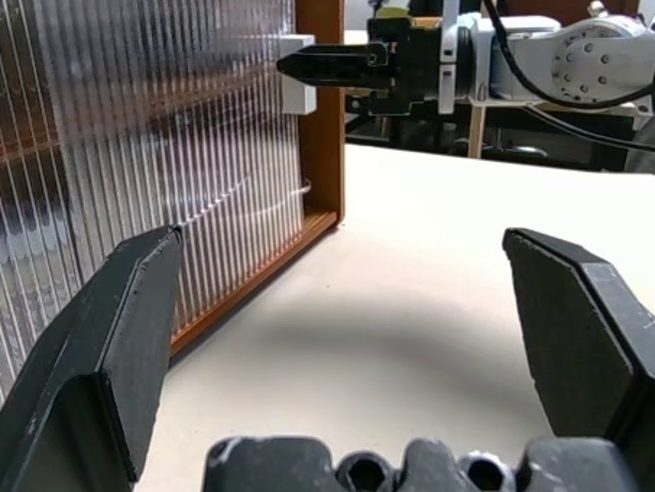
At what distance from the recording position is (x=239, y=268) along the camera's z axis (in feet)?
1.38

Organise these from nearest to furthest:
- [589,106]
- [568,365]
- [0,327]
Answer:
1. [568,365]
2. [0,327]
3. [589,106]

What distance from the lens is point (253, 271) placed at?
439mm

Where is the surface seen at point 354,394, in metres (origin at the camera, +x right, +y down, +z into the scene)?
(0.017, 0.090, 0.352)

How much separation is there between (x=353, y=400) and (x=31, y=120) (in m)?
0.23

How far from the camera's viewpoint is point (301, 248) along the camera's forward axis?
0.49 metres

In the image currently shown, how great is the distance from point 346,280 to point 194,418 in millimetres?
194

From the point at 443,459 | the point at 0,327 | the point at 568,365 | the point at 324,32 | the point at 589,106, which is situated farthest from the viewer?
the point at 324,32

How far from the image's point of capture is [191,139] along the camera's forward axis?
13.75 inches

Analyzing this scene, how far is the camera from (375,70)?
388mm

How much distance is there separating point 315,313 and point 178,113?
7.28 inches

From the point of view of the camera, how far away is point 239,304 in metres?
0.45

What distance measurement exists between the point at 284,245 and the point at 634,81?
0.27m

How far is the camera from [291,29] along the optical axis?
422 mm

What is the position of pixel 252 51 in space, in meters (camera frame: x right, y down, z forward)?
(-0.052, -0.134, 0.386)

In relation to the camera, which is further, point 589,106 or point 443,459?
point 589,106

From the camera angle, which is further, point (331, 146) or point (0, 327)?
point (331, 146)

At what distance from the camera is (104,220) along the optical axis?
0.30 m

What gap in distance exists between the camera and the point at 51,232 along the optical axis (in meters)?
0.27

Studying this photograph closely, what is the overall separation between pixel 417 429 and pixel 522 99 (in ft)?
0.72

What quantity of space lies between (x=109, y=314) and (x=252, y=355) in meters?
0.32

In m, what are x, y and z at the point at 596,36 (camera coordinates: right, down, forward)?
(0.161, -0.125, 0.338)
